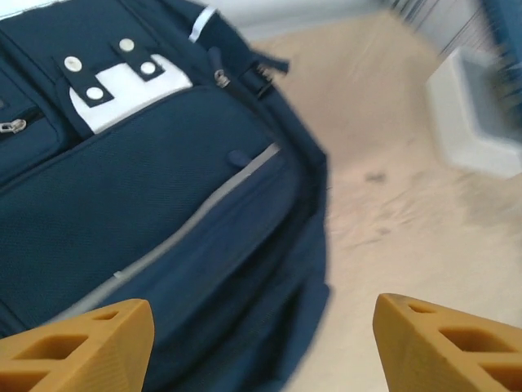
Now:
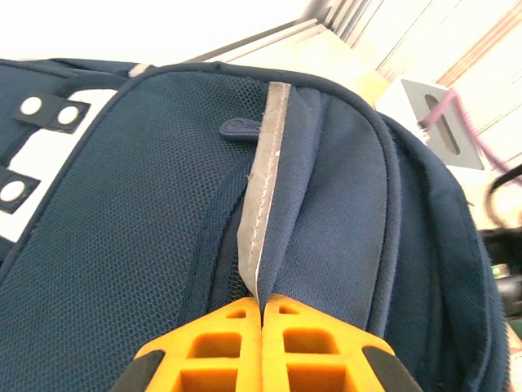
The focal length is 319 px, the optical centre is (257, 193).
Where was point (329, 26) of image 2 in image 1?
[394, 6]
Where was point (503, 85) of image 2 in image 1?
out of view
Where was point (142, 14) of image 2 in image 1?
out of view
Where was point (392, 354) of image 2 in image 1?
on the gripper
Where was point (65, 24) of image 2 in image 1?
out of view
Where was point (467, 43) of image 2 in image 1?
out of view
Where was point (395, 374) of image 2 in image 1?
on the gripper
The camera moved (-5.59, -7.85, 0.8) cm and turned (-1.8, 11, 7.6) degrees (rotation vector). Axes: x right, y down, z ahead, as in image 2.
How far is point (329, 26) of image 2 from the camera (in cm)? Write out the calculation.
Match in image 1: (394, 6)
Lens distortion: small
With the camera's turn undone = (394, 6) rotated by (1.8, -11, -7.6) degrees = (303, -9)
Parallax in y = -9 - 26 = -35 px
Pixels from centre = -9 - 193 = -202 px
Depth = (focal length * move down - pixels from centre * move ahead) / parallax = (319 * (-7.85) - (-202) * 0.8) / (-35) = (-2504.15 - (-161.6)) / (-35) = -2342.55 / (-35) = 66.9 cm
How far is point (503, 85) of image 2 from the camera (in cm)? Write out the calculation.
Match in image 1: out of view, so can't triangulate
Depth by eye: about 53.7 cm
